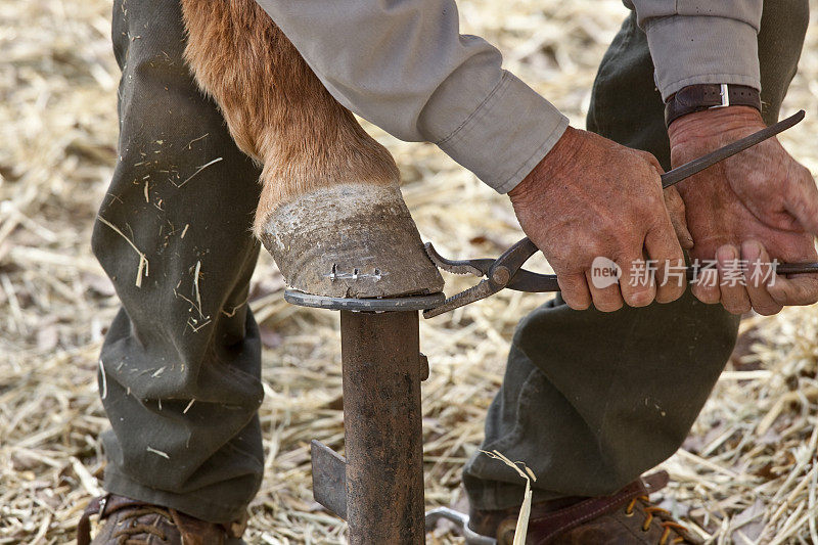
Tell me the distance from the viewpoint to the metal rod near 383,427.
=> About 1021 millimetres from the camera.
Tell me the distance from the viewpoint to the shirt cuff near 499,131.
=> About 972 millimetres from the camera.
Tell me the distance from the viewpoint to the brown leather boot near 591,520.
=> About 1269 millimetres from the camera.
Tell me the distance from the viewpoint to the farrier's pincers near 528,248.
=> About 1006 millimetres from the camera.
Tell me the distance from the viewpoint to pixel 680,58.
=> About 1060 millimetres from the camera.
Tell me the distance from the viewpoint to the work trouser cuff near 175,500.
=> About 1276 millimetres from the camera.
